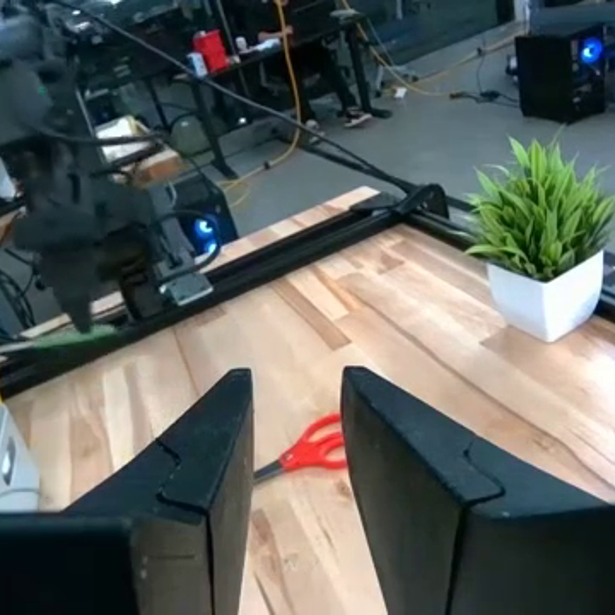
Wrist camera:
**Question:** Exercise: find the lateral displacement from the fingertips to the small potted plant. [centimeters] Count left as positive.
**Answer:** -21.6

**Question:** How much farther forward along the approach axis is the small potted plant than the fingertips (centimeters)?
**Answer:** 33.8

